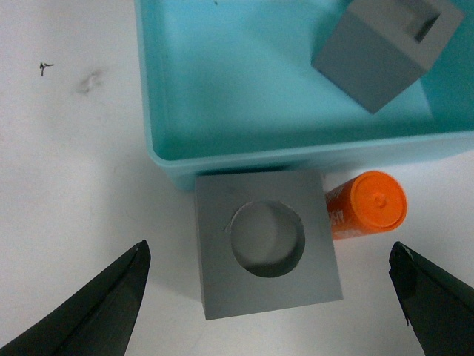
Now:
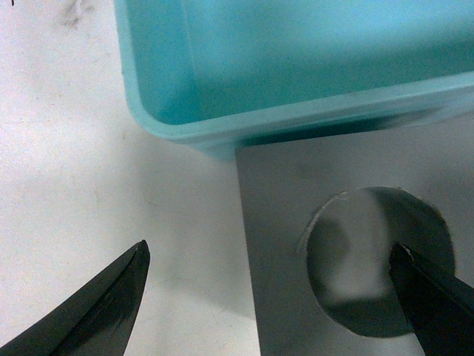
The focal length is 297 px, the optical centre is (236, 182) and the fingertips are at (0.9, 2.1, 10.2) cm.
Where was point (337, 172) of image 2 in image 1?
[248, 191]
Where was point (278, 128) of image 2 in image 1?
[218, 167]
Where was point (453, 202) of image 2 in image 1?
[305, 209]
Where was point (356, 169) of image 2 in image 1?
[258, 190]
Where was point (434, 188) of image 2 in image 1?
[296, 202]
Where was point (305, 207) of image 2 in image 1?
[230, 208]
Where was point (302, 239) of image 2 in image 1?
[228, 225]
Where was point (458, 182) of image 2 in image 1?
[308, 199]
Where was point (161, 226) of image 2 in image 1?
[138, 233]
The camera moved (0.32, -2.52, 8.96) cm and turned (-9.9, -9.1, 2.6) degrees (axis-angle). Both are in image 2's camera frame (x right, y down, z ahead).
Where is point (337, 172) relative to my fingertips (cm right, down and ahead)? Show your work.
In image 1: (248, 191)
Lens distortion: small
With the camera's turn undone = (248, 191) rotated by (9.9, 9.1, -2.6) degrees = (296, 137)
Parallax in x = 296 − 337 = -41 px
Pixels from centre = 296 − 236 = 60 px
Depth = (focal length × move right − pixels from centre × move ahead) / parallax = (297 × 0.32 − 60 × 8.96) / (-41) = (95.04 − 537.6) / (-41) = -442.56 / (-41) = 10.8 cm
Right of the camera = (x − centre x) × depth / focal length = (337 − 236) × 10.8 / 297 = 3.7 cm
Down from the camera = (y − centre y) × depth / focal length = (172 − 182) × 10.8 / 297 = -0.4 cm
From the fingertips = (right, down, depth) − fingertips = (3.7, -0.4, 10.8) − (0.9, 2.1, 10.2) = (2.8, -2.5, 0.6) cm
Between the fingers? no
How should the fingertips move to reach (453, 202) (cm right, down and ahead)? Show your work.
In image 1: (305, 209)
Lens distortion: small
With the camera's turn undone = (305, 209) rotated by (9.9, 9.1, -2.6) degrees = (357, 153)
Parallax in x = 357 − 453 = -96 px
Pixels from centre = 357 − 236 = 121 px
Depth = (focal length × move right − pixels from centre × move ahead) / parallax = (297 × 0.32 − 121 × 8.96) / (-96) = (95.04 − 1084.16) / (-96) = -989.12 / (-96) = 10.3 cm
Right of the camera = (x − centre x) × depth / focal length = (453 − 236) × 10.3 / 297 = 7.5 cm
Down from the camera = (y − centre y) × depth / focal length = (202 − 182) × 10.3 / 297 = 0.7 cm
From the fingertips = (right, down, depth) − fingertips = (7.5, 0.7, 10.3) − (0.9, 2.1, 10.2) = (6.6, -1.4, 0.1) cm
Between the fingers? no
